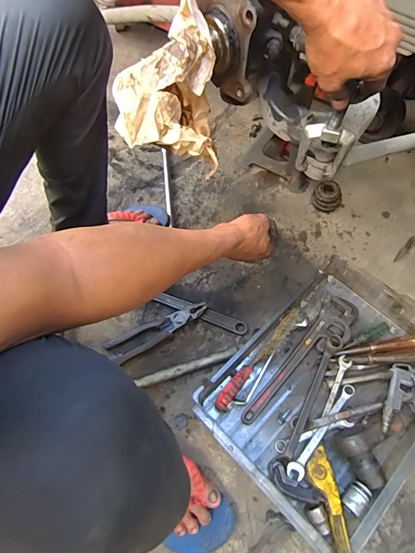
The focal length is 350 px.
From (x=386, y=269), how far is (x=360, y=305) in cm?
11.5

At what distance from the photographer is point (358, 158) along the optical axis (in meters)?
0.594

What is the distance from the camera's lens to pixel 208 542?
53.5cm

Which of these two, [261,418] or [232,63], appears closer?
[232,63]

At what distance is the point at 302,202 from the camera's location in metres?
0.879

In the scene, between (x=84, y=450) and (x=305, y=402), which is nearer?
(x=84, y=450)

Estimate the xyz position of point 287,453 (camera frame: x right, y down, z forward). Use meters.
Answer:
(0.135, 0.300, 0.589)

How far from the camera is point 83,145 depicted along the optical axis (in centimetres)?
57.5

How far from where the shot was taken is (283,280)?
783 mm

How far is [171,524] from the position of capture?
216 millimetres

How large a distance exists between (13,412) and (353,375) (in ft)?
2.045

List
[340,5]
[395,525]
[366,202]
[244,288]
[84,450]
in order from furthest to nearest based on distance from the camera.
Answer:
[366,202], [244,288], [395,525], [340,5], [84,450]

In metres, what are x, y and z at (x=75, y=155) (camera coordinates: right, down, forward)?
(-0.217, -0.199, 0.573)

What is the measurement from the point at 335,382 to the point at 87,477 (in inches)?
22.60

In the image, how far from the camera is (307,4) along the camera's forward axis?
0.293m

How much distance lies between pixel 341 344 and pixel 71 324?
540 mm

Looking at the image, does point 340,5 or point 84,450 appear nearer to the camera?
point 84,450

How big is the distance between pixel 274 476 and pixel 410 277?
1.706 ft

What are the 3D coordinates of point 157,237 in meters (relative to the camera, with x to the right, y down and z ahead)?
(-0.053, -0.041, 0.368)

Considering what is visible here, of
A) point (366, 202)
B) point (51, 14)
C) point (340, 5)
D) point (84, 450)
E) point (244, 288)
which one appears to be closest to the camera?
point (84, 450)

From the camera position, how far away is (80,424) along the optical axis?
178 mm

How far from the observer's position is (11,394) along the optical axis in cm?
18.6

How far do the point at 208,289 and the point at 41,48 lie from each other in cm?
50.0
